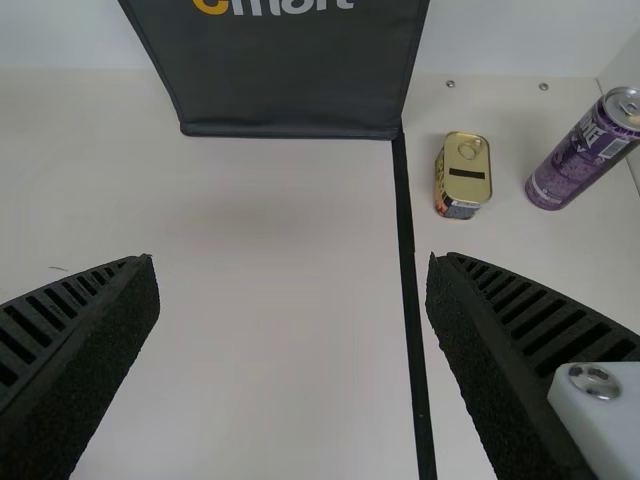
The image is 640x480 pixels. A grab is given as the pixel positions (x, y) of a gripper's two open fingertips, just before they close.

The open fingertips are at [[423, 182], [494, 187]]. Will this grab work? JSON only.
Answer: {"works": true}

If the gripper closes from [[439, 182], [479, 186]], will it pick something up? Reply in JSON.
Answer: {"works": false, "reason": "too_narrow"}

